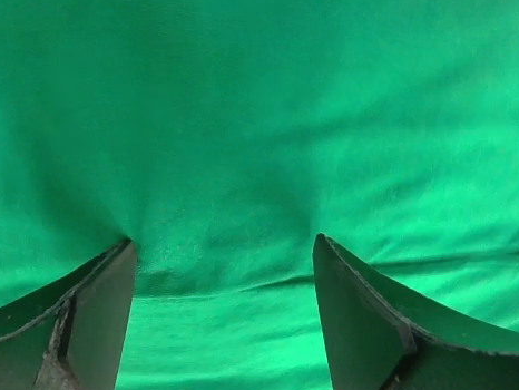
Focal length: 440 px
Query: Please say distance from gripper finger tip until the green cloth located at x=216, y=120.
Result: approx. 46 millimetres
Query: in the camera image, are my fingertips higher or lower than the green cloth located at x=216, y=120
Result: lower
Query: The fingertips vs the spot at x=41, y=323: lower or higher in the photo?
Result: higher
